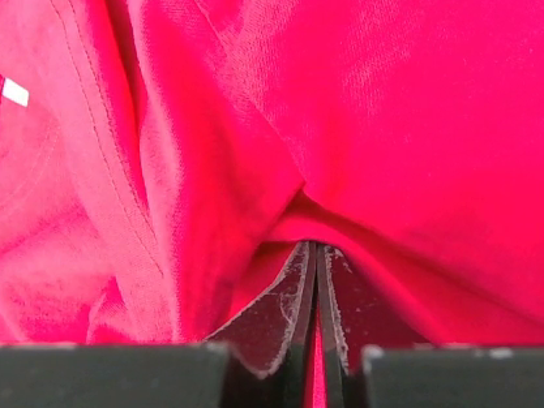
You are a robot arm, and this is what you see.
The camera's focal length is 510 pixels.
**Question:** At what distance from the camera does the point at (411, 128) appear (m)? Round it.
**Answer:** 0.13

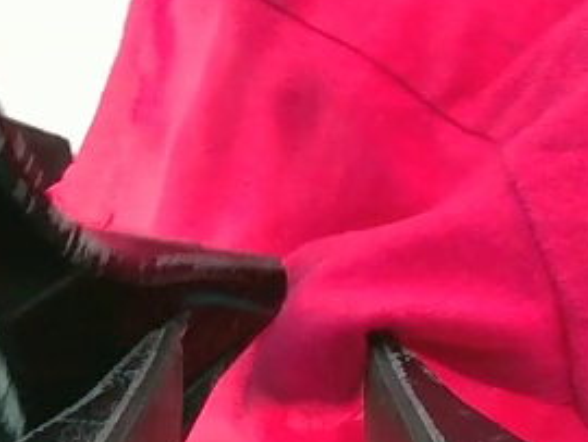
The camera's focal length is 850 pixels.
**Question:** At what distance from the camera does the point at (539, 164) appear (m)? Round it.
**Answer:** 0.15

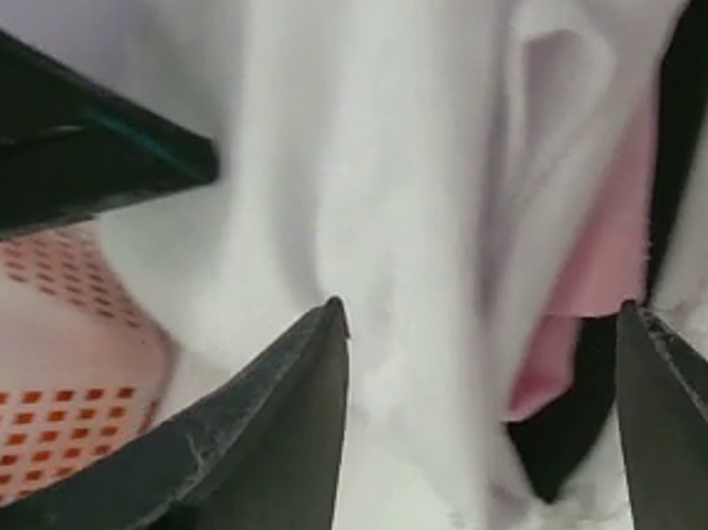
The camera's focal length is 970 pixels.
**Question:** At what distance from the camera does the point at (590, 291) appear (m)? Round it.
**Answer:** 0.21

